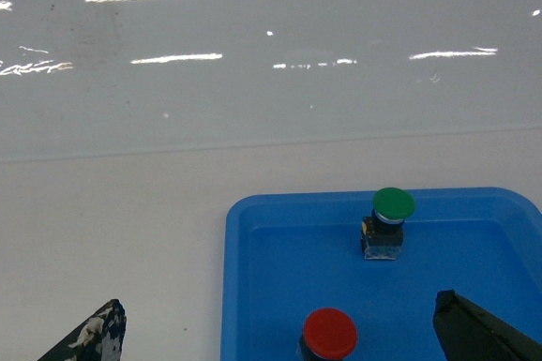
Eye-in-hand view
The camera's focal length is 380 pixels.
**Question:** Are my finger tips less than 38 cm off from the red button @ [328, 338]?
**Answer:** Yes.

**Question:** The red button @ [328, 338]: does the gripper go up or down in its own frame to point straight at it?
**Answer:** Down.

